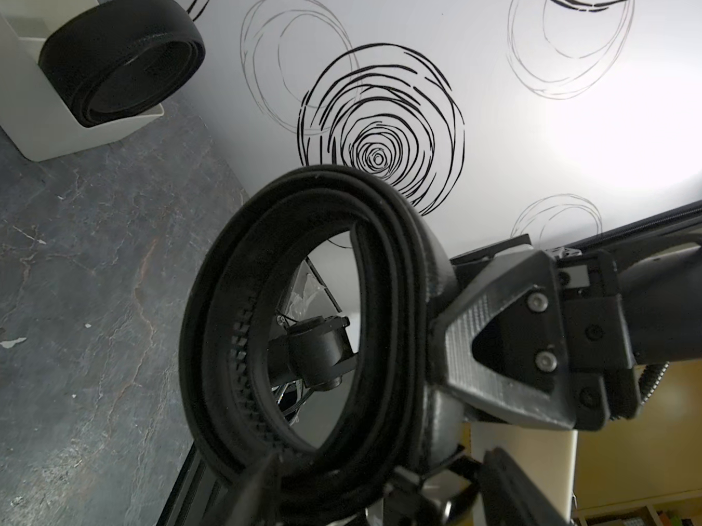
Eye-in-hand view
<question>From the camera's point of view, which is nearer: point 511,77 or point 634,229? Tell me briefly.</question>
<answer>Looks like point 511,77.</answer>
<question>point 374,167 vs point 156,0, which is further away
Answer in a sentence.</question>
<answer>Point 374,167 is more distant.</answer>
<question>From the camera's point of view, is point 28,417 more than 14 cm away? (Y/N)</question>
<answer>Y</answer>
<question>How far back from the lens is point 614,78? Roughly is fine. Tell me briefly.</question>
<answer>Depth: 55 cm.</answer>
